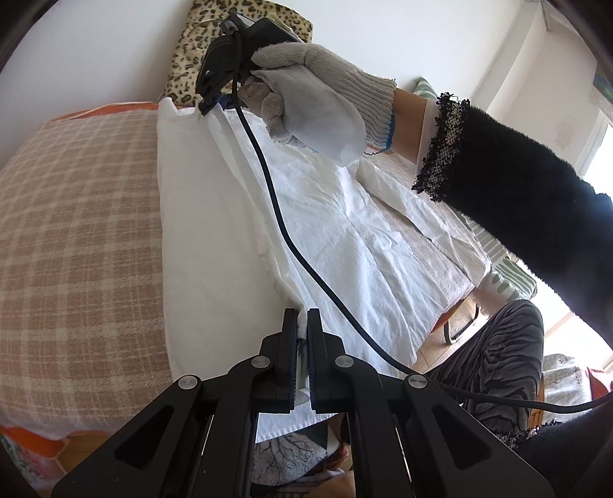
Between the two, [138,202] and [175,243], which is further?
[138,202]

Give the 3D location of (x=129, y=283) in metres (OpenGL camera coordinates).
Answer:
(-0.140, -0.024, -0.152)

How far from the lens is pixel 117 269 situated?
0.15 m

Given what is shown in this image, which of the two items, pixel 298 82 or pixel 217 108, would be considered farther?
pixel 217 108

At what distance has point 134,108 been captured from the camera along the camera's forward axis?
0.38m

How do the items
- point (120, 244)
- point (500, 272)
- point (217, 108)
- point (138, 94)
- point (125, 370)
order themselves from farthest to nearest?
1. point (500, 272)
2. point (138, 94)
3. point (217, 108)
4. point (120, 244)
5. point (125, 370)

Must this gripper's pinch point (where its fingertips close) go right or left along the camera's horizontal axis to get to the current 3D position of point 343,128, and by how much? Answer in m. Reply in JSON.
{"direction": "right", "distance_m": 0.031}

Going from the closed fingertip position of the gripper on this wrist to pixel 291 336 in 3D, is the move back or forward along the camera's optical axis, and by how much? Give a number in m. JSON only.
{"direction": "back", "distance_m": 0.039}

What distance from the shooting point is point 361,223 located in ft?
1.10

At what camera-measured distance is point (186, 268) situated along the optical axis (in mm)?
166

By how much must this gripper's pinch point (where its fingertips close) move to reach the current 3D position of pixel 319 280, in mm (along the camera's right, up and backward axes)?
(18, 9, -98)

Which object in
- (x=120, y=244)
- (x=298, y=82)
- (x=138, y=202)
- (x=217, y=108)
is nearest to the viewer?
(x=298, y=82)

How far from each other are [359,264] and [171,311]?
0.663 ft

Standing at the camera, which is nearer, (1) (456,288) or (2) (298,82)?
(2) (298,82)

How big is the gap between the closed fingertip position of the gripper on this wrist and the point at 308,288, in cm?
8.8

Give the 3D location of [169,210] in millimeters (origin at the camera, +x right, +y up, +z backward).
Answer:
(-126, 42, -194)

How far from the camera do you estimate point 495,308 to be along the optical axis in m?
0.58

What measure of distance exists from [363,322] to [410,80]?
1.05m

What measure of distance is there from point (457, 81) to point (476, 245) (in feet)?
3.13

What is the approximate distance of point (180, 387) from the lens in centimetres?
5.9

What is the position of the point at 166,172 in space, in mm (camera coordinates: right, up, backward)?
(-149, 91, -216)

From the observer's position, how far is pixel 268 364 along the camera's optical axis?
73 millimetres

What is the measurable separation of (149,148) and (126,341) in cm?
29.1

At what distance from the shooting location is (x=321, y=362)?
0.254ft

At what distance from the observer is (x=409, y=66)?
0.67 m

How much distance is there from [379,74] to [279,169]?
731 millimetres
